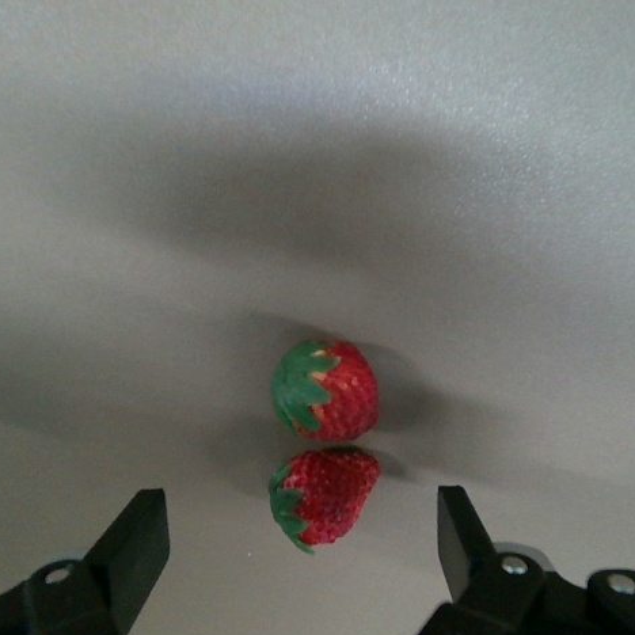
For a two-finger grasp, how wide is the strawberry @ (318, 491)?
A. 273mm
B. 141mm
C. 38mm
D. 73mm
C.
